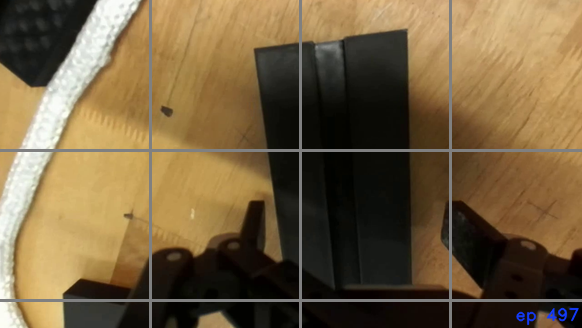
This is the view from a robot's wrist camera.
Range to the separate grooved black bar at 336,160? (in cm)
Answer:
16.2 centimeters, roughly.
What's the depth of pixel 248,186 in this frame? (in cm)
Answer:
It's about 17.6 centimeters away.
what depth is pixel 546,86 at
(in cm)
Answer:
Looks like 14.9 centimeters.
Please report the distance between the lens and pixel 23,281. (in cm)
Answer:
Somewhere near 21.0 centimeters.
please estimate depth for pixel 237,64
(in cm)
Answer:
Estimated at 15.9 centimeters.
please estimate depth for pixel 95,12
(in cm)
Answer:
That's 15.0 centimeters.
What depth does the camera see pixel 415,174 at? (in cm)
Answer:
It's 16.5 centimeters away.
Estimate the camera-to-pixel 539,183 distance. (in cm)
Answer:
Roughly 16.1 centimeters from the viewpoint.
